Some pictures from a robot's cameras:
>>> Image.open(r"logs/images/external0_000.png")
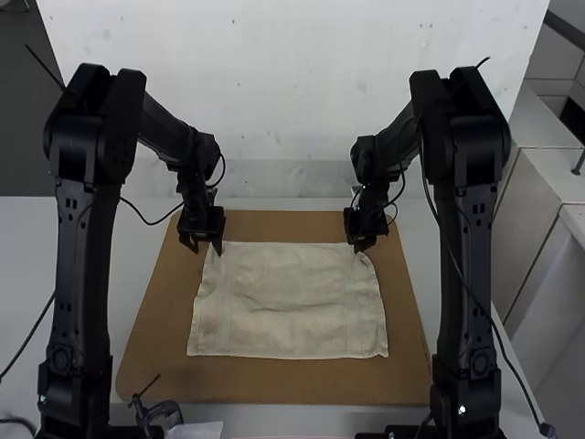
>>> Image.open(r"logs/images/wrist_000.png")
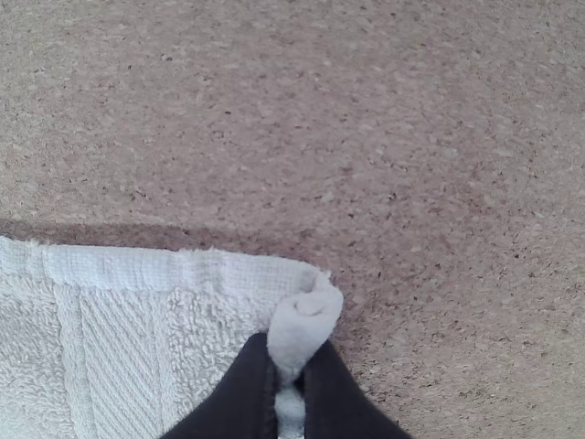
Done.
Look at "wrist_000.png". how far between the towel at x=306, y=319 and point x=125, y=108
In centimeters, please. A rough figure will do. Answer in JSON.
{"result_cm": 5}

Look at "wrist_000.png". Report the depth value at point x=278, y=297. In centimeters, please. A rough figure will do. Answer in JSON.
{"result_cm": 10}

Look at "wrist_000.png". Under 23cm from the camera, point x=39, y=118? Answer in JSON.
{"result": true}

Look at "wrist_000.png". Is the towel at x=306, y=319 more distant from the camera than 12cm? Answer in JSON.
{"result": false}

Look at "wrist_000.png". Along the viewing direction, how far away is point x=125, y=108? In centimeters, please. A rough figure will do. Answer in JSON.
{"result_cm": 9}

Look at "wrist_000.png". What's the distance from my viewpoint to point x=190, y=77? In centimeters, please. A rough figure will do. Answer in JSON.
{"result_cm": 9}

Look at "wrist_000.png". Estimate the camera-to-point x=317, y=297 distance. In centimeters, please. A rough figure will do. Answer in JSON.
{"result_cm": 9}

